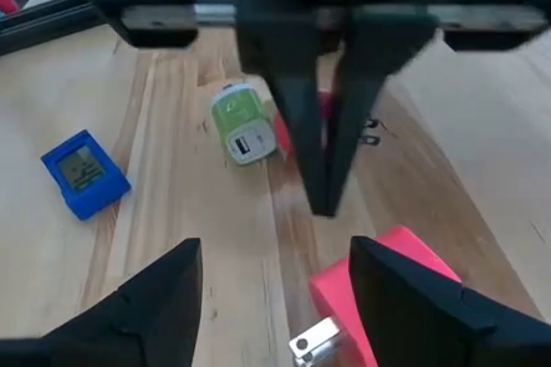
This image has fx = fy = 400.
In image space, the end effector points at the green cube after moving up.
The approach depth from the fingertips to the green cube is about 11.0 centimetres.
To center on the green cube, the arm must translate left.
